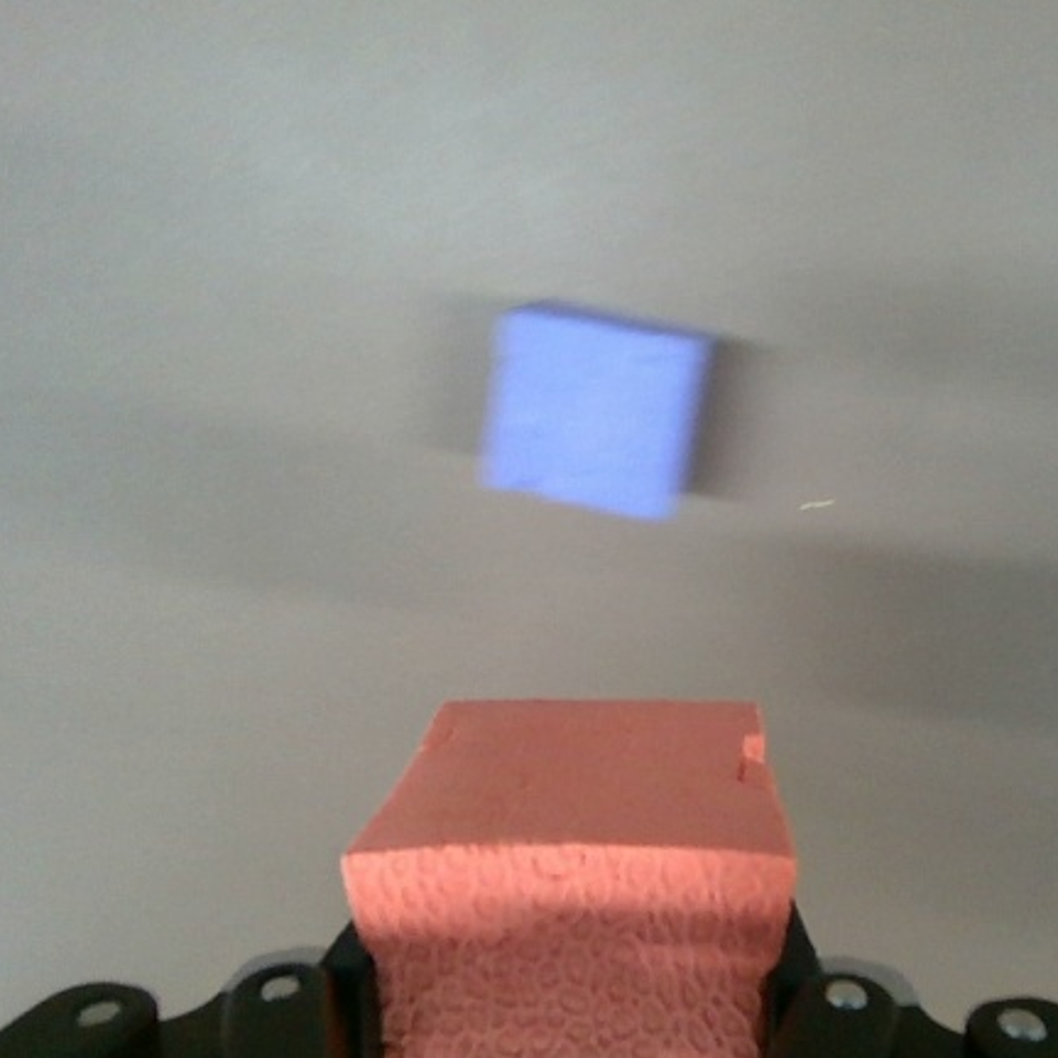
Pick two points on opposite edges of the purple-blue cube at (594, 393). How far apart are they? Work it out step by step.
Physical size: about 6.2 cm
Edge pixels: (572, 503), (611, 316)
Size in pixels = sqrt((611 - 572)^2 + (503 - 316)^2) = 191 px
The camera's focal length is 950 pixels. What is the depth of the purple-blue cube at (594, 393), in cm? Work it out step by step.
Distance = focal length * physical size / size in pixels = 950 * 6.2 / 191 = 30.8 cm
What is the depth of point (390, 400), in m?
0.375
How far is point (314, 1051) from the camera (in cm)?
9.8
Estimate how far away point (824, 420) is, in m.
0.355
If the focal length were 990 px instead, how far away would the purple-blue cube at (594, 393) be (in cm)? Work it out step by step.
Distance = focal length * physical size / size in pixels = 990 * 6.2 / 191 = 32.1 cm
